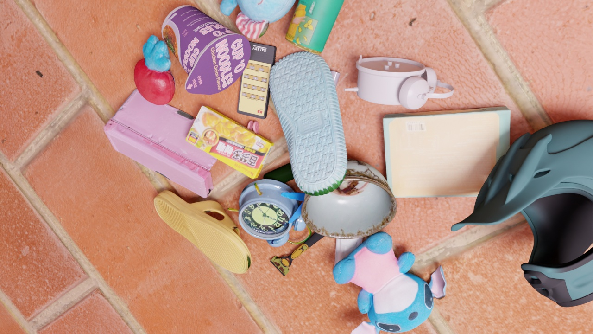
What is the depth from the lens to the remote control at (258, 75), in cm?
78.2
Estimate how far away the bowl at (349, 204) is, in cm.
73.8
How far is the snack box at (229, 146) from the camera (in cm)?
79.3
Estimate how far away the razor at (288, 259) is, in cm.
85.5
